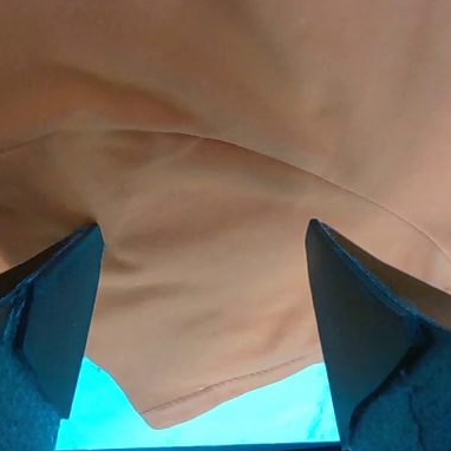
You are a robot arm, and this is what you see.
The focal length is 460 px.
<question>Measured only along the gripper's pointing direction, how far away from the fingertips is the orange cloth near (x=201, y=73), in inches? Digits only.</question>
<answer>0.7</answer>
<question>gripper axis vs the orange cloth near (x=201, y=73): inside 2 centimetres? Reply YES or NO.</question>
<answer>NO</answer>
